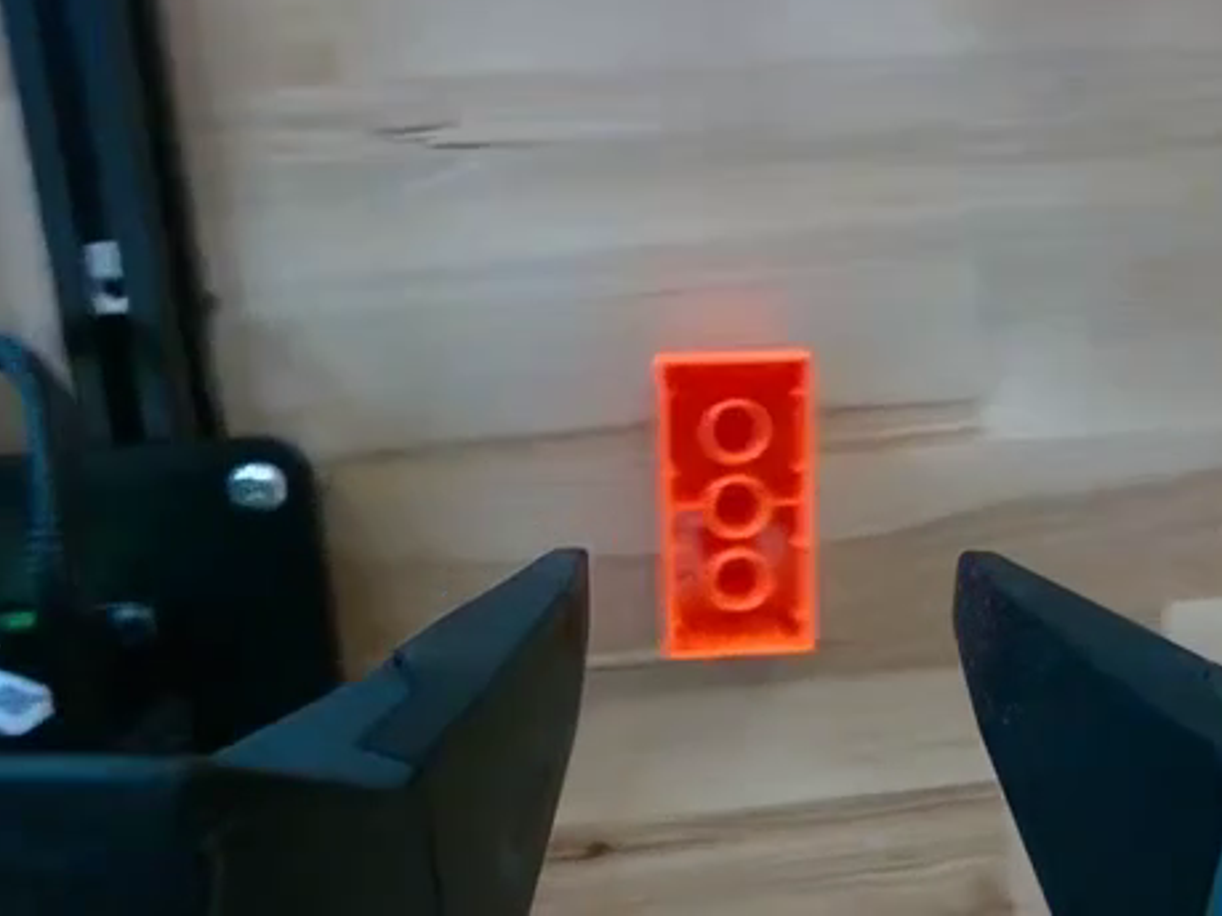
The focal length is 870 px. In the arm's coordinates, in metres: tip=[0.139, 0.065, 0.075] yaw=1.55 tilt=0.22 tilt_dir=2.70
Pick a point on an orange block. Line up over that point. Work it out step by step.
Orange block: pixel (736, 435)
Going straight down, the gripper lands at: (727, 485)
Gap right in the picture ≈ 0.002 m
Gap up in the picture ≈ 0.010 m
Picture right, in the arm's axes = (cos(yaw), sin(yaw)) = (cos(1.55), sin(1.55)) = (0.021, 1.000)
Picture up, in the arm's axes = (-sin(yaw), cos(yaw)) = (-1.000, 0.021)
Move = gap right × picture right + gap up × picture up = 0.002 × (0.021, 1.000) + 0.010 × (-1.000, 0.021) = (-0.010, 0.002) m
New position = tip + move = (0.139, 0.065) + (-0.010, 0.002) = (0.129, 0.067) m
Length of the move = √((-0.010)² + 0.002²) = 0.010 m
Already lined up (within 0.02 m)? 0.010 < 0.02, so yes
